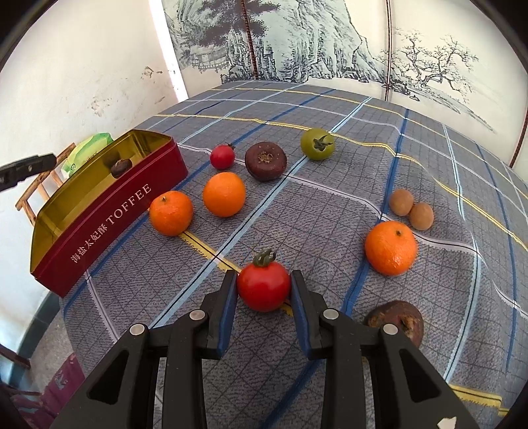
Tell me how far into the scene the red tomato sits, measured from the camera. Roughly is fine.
That's 101mm.
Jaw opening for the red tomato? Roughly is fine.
29mm or so.
